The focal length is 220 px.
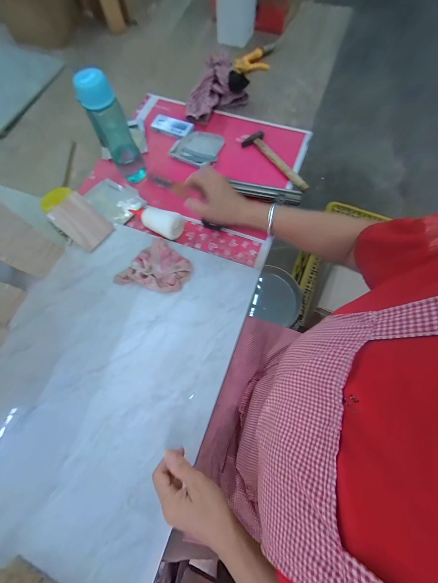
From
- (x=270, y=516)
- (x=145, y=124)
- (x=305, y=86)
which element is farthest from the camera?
(x=305, y=86)

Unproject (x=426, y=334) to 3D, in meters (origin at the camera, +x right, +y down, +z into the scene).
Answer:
(0.166, 0.034, 0.178)

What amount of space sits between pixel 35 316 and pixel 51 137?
567 millimetres

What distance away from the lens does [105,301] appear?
1.657 ft

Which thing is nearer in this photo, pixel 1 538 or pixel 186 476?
pixel 186 476

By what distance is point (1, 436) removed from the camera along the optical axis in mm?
422

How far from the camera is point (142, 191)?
61.5 cm

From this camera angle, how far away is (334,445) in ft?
0.625

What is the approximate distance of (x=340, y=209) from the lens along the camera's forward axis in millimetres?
1070

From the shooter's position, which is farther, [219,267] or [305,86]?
[305,86]

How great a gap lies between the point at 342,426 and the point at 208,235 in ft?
1.567

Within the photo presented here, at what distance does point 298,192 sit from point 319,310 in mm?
355

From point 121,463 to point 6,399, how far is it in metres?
0.274

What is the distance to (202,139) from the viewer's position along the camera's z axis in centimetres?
67.8

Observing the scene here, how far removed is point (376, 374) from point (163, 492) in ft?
1.028

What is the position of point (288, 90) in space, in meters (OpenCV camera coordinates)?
(0.239, -0.688, 0.763)

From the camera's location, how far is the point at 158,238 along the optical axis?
0.547 m

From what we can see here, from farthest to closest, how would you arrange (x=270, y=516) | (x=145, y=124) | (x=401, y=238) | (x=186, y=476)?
(x=145, y=124) > (x=186, y=476) > (x=401, y=238) > (x=270, y=516)

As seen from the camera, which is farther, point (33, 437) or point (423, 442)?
point (33, 437)

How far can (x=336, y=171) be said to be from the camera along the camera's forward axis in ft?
4.863

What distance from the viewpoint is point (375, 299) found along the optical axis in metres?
0.273

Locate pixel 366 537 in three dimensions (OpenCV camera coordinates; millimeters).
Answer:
(95, 158, 143)

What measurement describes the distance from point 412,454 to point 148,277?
482mm
